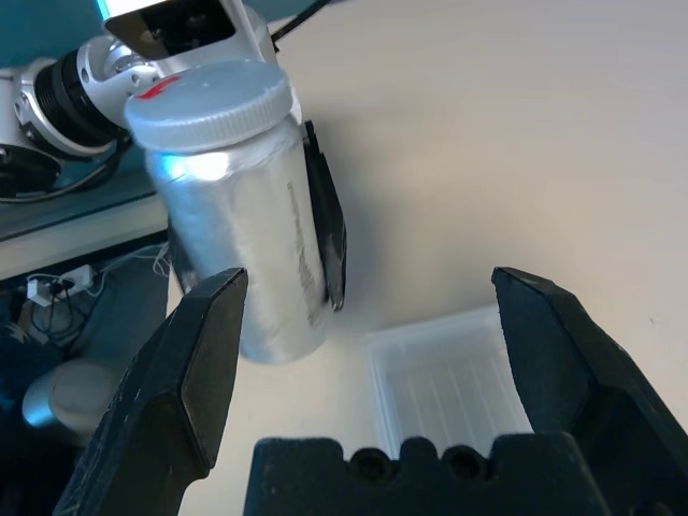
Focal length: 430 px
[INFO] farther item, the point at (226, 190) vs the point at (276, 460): the point at (226, 190)
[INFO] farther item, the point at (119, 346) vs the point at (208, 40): the point at (119, 346)
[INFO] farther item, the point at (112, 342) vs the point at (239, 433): the point at (112, 342)
